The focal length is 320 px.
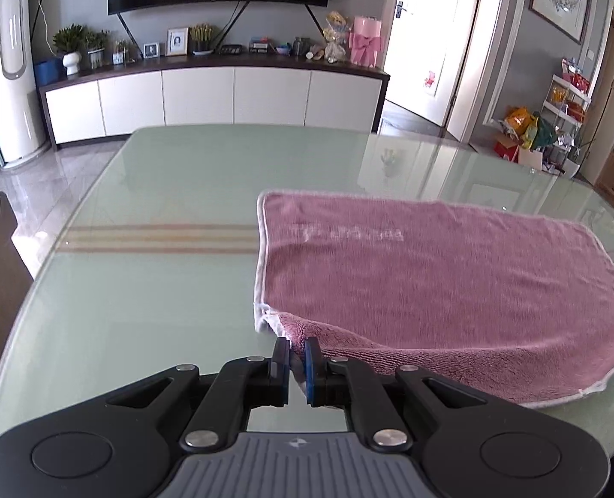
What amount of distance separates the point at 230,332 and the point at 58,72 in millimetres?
2170

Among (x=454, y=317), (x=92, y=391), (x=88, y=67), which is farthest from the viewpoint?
(x=88, y=67)

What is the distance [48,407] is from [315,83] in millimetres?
1643

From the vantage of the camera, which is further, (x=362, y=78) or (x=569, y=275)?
(x=362, y=78)

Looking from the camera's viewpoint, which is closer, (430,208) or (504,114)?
(430,208)

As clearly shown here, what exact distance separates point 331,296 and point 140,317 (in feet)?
0.566

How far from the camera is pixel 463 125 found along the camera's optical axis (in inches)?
83.08

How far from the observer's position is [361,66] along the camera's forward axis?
1556mm

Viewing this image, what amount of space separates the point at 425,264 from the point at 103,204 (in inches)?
16.08

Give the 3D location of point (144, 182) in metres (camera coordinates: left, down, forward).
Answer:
(0.230, -0.099, 0.410)

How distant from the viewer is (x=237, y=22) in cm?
145.1

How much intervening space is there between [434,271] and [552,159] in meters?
2.907

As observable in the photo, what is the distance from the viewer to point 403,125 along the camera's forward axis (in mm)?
2204

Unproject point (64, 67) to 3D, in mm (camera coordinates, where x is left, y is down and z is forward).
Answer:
(1492, -1183, 1330)

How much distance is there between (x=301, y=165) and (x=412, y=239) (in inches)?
8.31

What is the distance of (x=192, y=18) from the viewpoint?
1.391 metres

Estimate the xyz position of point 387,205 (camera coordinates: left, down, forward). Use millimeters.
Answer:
(-106, -58, 413)

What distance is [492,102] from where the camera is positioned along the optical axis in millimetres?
1934

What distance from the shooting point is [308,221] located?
1.203ft

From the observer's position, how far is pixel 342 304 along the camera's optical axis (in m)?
0.274

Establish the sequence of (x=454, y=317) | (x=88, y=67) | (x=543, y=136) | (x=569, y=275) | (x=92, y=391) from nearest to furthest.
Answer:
1. (x=92, y=391)
2. (x=454, y=317)
3. (x=569, y=275)
4. (x=88, y=67)
5. (x=543, y=136)

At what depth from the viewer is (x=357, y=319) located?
10.34 inches

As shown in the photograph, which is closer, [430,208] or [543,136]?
[430,208]
